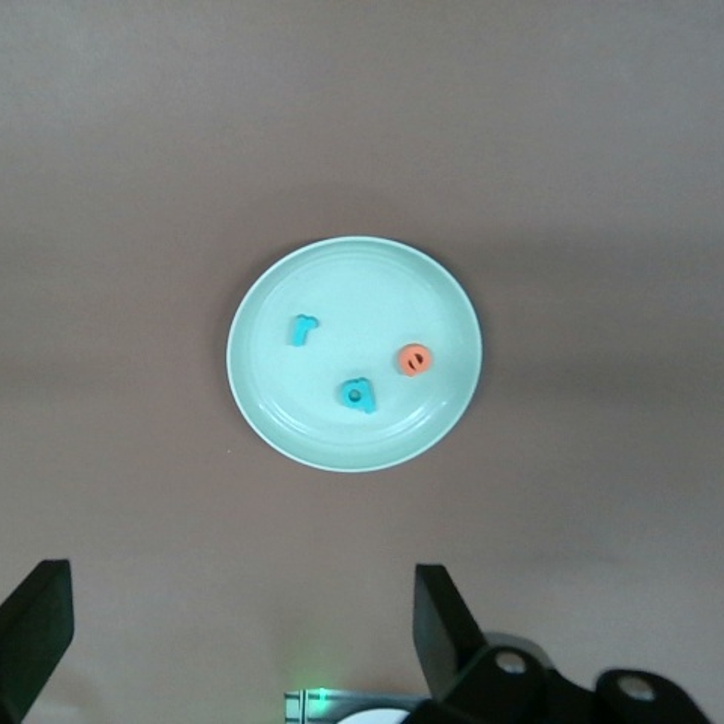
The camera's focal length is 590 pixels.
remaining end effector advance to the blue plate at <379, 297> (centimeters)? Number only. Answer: 30.4
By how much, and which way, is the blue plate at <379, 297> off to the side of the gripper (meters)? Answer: 0.086 right
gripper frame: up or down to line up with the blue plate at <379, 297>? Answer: up
